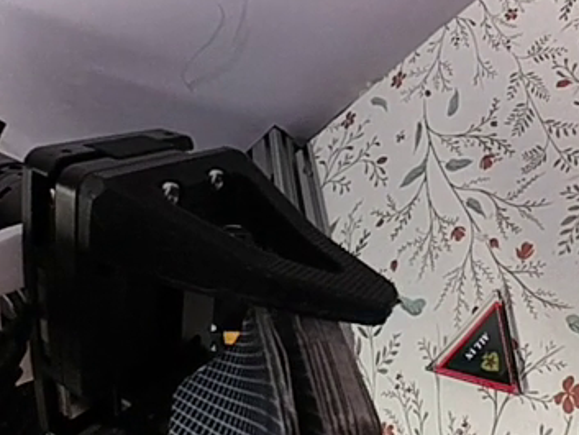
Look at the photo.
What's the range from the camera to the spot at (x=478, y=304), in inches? 13.3 inches
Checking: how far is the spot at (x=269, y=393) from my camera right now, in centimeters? 12.3 centimeters
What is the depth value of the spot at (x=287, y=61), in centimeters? 57.6 centimeters
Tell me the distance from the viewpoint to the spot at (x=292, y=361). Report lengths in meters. 0.132 meters
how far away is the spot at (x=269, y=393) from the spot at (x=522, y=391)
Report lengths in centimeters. 22.3 centimeters
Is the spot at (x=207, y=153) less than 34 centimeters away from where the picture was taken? yes
